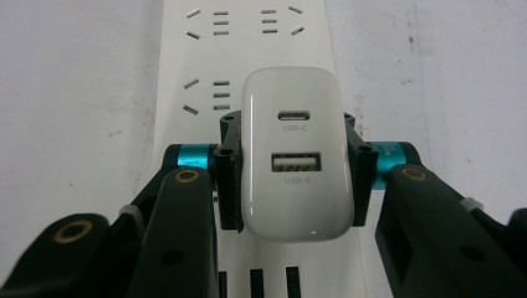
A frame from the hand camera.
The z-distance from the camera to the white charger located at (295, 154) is 8.4 centimetres.
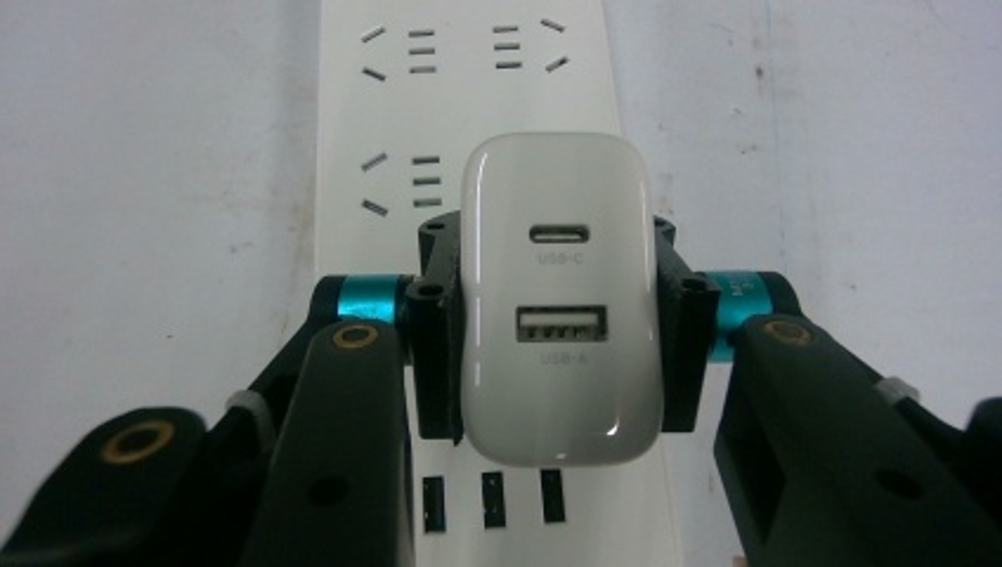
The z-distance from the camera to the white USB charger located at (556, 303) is 8.8 centimetres.
